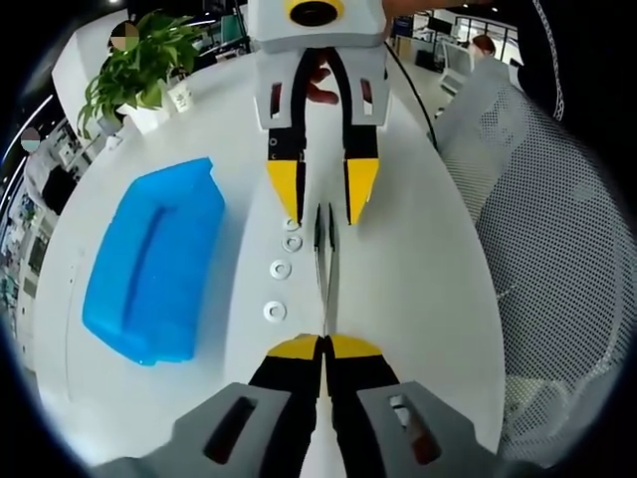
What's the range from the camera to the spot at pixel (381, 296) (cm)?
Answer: Roughly 14.0 cm.
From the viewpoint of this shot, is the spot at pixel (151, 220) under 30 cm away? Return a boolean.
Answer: True
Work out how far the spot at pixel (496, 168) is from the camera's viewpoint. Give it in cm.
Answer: Roughly 15.9 cm.
